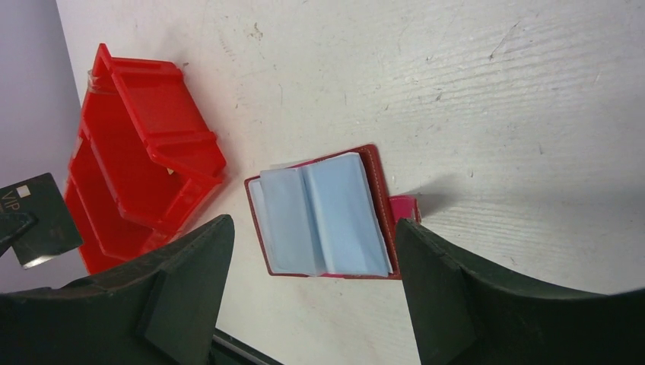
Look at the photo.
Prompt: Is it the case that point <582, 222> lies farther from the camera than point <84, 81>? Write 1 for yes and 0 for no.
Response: 0

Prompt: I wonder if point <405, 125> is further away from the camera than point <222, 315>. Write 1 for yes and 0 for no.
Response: 0

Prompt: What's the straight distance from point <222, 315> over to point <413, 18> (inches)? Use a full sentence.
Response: Point <222, 315> and point <413, 18> are 16.2 inches apart.

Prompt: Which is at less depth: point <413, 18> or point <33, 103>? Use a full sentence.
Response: Depth-wise, of point <413, 18> and point <33, 103>, the nearer is point <413, 18>.

